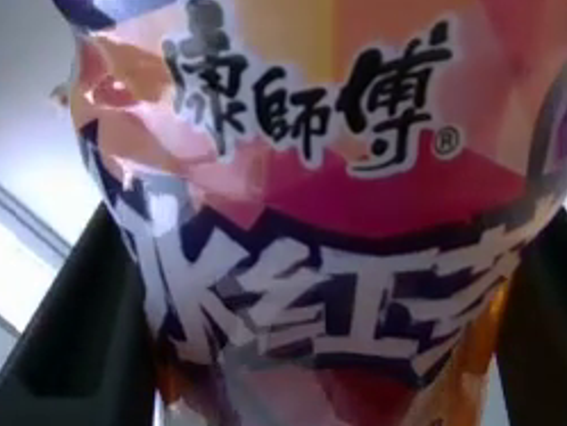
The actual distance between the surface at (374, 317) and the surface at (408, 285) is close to 0.6 cm.
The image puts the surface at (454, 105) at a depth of 6.7 cm.
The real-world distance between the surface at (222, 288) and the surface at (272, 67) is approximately 2.7 cm.
